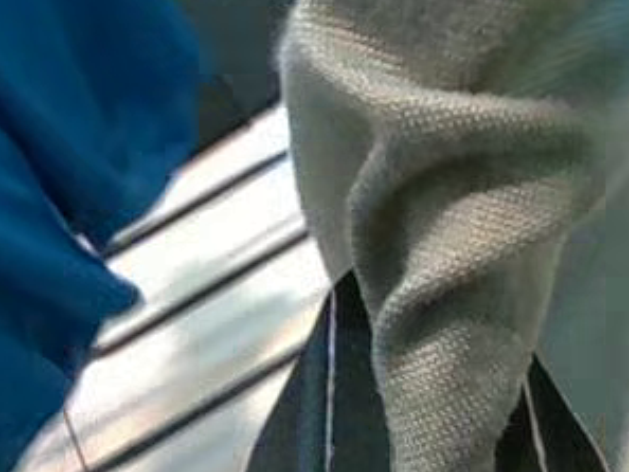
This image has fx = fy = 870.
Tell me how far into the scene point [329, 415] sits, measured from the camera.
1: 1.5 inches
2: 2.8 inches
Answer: 2
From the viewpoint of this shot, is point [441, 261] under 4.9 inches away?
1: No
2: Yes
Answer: 2
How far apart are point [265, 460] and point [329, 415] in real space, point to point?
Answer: 0.3 inches.
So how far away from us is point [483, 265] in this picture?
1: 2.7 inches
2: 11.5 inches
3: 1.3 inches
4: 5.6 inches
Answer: 1
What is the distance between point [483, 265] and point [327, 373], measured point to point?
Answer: 0.7 inches.
